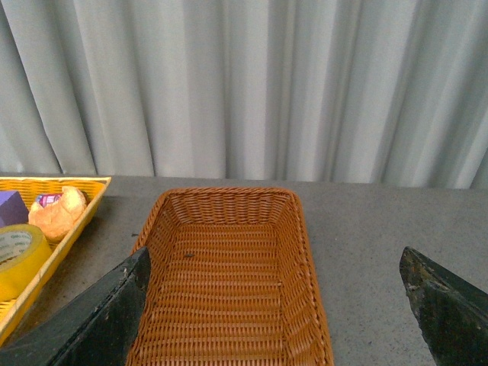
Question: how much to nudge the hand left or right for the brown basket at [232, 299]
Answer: left 0.9 inches

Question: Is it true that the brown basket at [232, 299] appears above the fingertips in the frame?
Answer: no

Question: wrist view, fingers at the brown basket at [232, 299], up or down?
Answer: down

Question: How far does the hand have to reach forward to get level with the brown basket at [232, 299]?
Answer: 7.9 inches

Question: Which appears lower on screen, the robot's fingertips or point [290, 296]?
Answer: point [290, 296]

